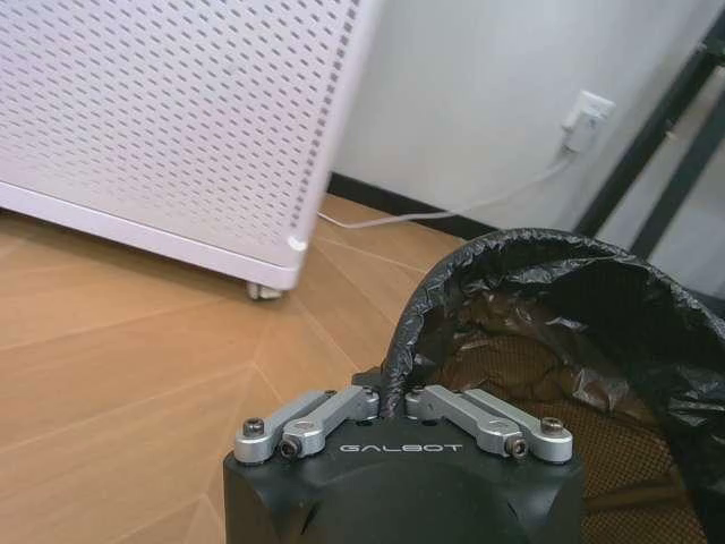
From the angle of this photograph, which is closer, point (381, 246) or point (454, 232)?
point (381, 246)

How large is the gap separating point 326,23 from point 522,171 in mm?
748

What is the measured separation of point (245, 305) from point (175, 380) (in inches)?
7.28

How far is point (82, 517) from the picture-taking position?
42.0 centimetres

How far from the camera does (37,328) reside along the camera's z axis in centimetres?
56.7

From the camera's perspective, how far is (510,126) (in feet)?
3.423

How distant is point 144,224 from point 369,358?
395 mm

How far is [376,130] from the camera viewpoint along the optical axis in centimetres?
107.4

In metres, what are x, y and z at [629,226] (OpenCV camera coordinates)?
(0.688, -0.135, 1.157)

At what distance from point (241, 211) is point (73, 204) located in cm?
24.4

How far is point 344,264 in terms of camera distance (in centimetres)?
92.5

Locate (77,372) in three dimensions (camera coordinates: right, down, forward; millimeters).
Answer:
(-350, 115, 536)

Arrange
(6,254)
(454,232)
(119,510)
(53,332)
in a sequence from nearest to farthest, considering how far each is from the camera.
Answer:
1. (119,510)
2. (53,332)
3. (6,254)
4. (454,232)

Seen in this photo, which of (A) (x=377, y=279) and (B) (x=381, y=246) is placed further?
(B) (x=381, y=246)

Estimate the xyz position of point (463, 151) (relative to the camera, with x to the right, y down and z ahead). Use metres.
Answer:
(0.240, -0.308, 1.085)

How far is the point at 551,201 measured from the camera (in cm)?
113.7

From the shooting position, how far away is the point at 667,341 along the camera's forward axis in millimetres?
243

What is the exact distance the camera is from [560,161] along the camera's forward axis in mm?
1078

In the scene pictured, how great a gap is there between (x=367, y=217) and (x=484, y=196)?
0.304 metres

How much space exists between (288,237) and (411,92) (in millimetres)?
570

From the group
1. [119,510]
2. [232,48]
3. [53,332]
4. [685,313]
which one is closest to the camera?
[685,313]

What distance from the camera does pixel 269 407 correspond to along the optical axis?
0.586m

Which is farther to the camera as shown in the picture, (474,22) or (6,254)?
(474,22)
